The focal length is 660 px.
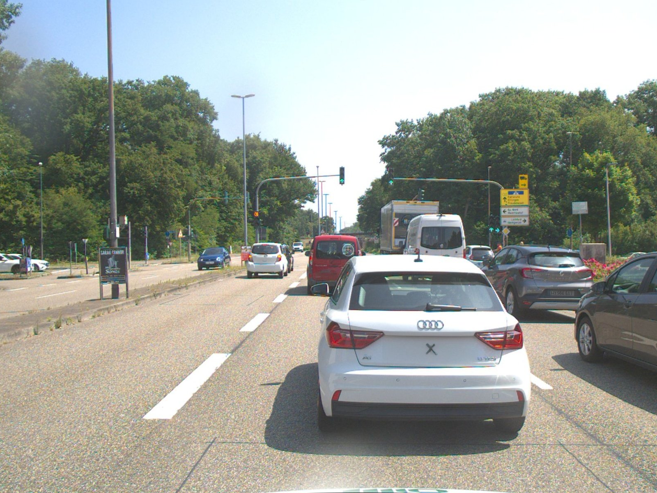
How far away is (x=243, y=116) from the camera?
1647 inches

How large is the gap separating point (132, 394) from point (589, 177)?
145 ft

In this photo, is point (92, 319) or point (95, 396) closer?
point (95, 396)

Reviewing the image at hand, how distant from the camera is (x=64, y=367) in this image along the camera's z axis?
27.3ft

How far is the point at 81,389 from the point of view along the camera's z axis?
708cm

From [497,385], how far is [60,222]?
76.4 m

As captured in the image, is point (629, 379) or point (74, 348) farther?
point (74, 348)

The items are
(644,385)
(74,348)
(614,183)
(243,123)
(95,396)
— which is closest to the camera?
(95,396)

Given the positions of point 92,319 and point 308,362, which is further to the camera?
point 92,319

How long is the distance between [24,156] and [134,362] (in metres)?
76.4

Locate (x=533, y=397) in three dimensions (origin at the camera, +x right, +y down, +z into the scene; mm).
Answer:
(1548, 1092, 4954)

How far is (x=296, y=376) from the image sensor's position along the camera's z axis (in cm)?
780

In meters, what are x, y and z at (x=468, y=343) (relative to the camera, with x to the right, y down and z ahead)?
(1.03, 0.68, 4.85)

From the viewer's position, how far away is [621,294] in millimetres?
8024

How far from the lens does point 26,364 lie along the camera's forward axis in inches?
334

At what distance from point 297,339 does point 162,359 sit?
2491 mm

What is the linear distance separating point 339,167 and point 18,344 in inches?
1468

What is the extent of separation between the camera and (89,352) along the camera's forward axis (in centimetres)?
946

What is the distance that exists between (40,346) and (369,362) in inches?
269

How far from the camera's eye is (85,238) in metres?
75.8

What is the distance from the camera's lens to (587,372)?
7993 mm

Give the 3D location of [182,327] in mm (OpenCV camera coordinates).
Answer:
(-2690, 1412, 12361)

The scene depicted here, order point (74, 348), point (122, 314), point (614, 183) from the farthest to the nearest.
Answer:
point (614, 183), point (122, 314), point (74, 348)
